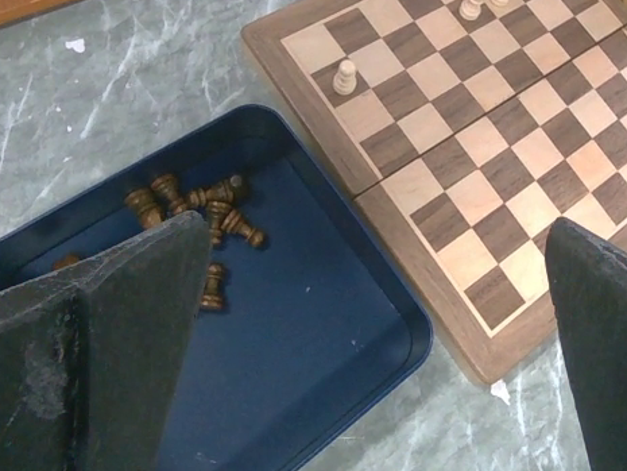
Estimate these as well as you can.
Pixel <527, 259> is 2.5 cm above the table.
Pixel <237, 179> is 1.9 cm above the table.
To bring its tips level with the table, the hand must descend 24.2 cm.
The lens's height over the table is 38.5 cm.
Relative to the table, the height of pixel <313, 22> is 2.4 cm.
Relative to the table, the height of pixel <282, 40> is 2.4 cm.
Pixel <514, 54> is 2.5 cm above the table.
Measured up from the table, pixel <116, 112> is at 0.0 cm.
